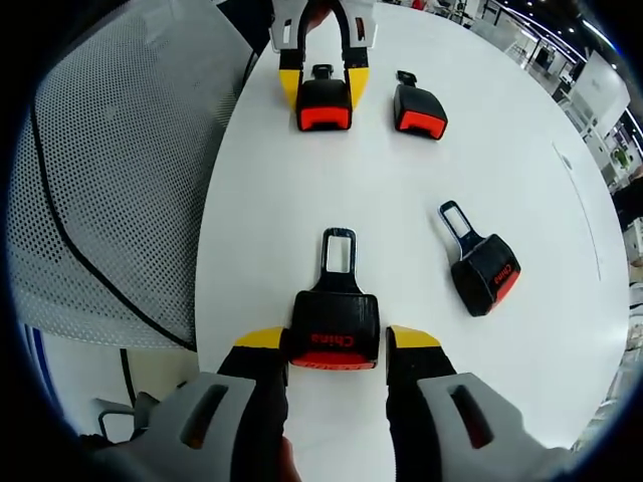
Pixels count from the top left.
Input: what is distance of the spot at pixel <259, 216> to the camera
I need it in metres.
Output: 0.157 metres
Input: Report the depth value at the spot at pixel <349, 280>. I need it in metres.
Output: 0.136 metres
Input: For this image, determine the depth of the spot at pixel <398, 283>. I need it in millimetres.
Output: 142 millimetres
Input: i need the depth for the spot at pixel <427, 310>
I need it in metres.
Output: 0.135 metres
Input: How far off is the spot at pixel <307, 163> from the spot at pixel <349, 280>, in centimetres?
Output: 10.5 centimetres
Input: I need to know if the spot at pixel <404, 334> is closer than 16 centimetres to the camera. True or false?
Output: true
